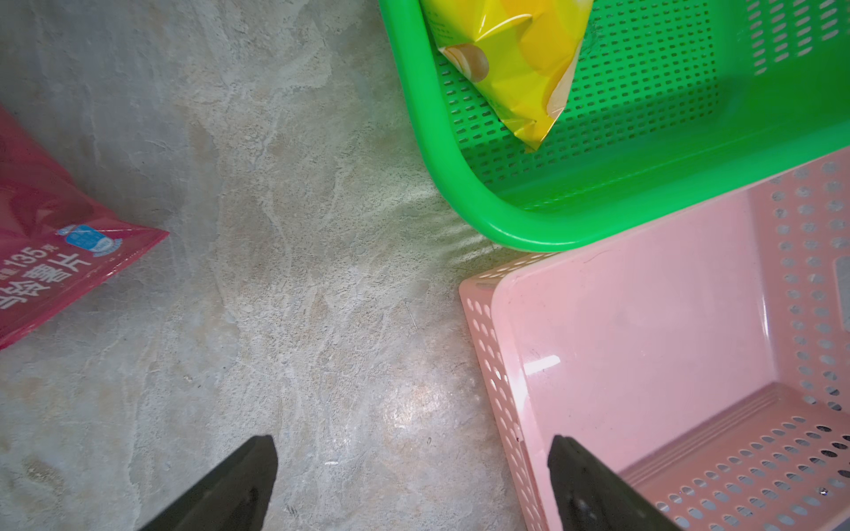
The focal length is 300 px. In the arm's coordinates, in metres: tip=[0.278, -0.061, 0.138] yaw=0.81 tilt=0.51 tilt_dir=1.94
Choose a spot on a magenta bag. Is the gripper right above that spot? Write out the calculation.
Magenta bag: pixel (66, 244)
Spot straight below the gripper: (376, 347)
Gap right in the image ~ -0.142 m
Gap up in the image ~ 0.064 m
Image right, in the arm's axes = (cos(yaw), sin(yaw)) = (cos(0.81), sin(0.81)) = (0.689, 0.724)
Image up, in the arm's axes = (-sin(yaw), cos(yaw)) = (-0.724, 0.689)
Move = gap right * image right + gap up * image up = -0.142 * (0.689, 0.724) + 0.064 * (-0.724, 0.689) = (-0.144, -0.059) m
New position = tip + move = (0.278, -0.061) + (-0.144, -0.059) = (0.134, -0.120) m
Length of the move = sqrt((-0.144)**2 + (-0.059)**2) = 0.156 m
Lined up (within 0.02 m)? 0.156 >= 0.02, so no
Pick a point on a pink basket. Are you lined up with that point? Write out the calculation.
Pink basket: pixel (668, 351)
Spot straight below the gripper: (376, 347)
Gap right in the image ~ 0.269 m
Gap up in the image ~ -0.019 m
Image right, in the arm's axes = (cos(yaw), sin(yaw)) = (cos(0.81), sin(0.81)) = (0.689, 0.724)
Image up, in the arm's axes = (-sin(yaw), cos(yaw)) = (-0.724, 0.689)
Move = gap right * image right + gap up * image up = 0.269 * (0.689, 0.724) + (-0.019) * (-0.724, 0.689) = (0.199, 0.182) m
New position = tip + move = (0.278, -0.061) + (0.199, 0.182) = (0.477, 0.121) m
Length of the move = sqrt(0.199**2 + 0.182**2) = 0.270 m
Lined up (within 0.02 m)? 0.270 >= 0.02, so no
